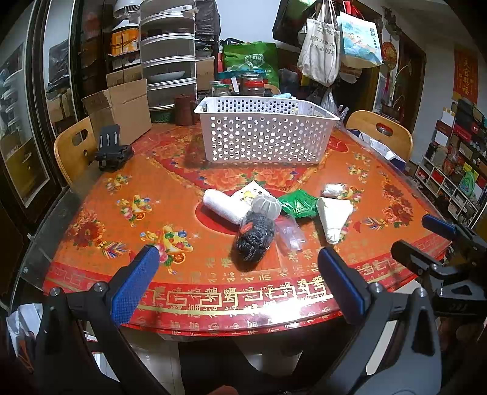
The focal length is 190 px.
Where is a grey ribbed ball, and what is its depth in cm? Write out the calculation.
Position in the image: (266, 207)
Endpoints: (252, 199), (280, 212)
Size in the image = sqrt((280 - 252)**2 + (212 - 199)**2) = 31 px
True size ~ 4.3 cm
Distance from the camera = focal length * true size / size in the image = 190 * 4.3 / 31 = 26.4 cm
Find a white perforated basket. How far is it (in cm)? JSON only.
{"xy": [264, 133], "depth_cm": 34.5}
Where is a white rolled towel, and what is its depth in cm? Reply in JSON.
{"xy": [219, 205], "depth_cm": 26.8}
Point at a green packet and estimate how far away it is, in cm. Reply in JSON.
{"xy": [298, 203], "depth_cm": 29.0}
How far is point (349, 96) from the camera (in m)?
0.957
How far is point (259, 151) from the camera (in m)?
0.373
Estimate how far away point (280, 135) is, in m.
0.347
